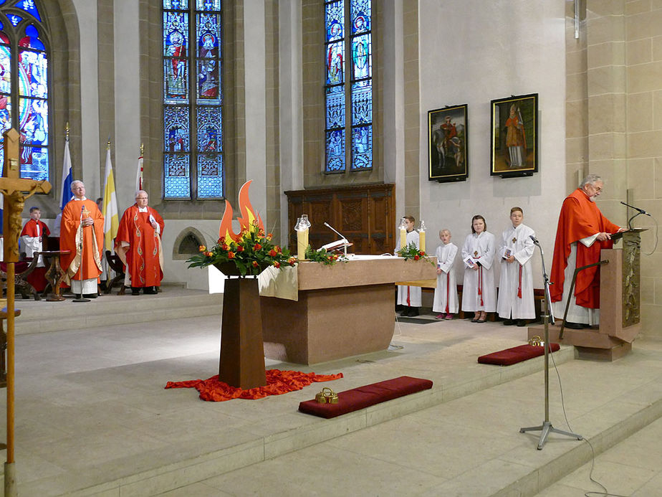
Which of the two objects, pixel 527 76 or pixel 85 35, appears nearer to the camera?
pixel 527 76

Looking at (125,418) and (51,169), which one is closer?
(125,418)

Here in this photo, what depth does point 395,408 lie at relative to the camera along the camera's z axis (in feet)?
16.3

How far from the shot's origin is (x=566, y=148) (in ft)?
32.3

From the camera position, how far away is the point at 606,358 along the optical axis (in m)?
7.35

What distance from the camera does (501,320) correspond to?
1041 centimetres

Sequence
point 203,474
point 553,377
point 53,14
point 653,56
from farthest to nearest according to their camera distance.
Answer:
point 53,14 → point 653,56 → point 553,377 → point 203,474

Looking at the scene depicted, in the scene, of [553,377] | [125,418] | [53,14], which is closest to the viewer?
[125,418]

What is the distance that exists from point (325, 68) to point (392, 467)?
36.5 feet

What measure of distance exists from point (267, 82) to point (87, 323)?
6.99 metres

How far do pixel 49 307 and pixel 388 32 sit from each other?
769cm

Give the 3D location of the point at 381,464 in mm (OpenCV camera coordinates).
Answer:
(302, 1289, 3918)

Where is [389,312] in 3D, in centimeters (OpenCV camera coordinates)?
(65, 71, 725)

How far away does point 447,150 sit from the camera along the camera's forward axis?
36.9ft

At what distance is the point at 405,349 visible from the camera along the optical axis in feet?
24.2

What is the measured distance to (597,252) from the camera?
24.3 ft

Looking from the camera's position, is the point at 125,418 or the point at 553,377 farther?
the point at 553,377

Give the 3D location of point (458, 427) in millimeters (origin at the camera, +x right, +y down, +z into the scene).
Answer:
(908, 1278, 4680)

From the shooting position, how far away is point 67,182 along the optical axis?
12469 mm

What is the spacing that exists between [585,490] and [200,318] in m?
7.63

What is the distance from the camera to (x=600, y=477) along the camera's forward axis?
4.07m

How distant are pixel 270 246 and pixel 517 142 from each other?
6.27m

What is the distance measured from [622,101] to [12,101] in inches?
439
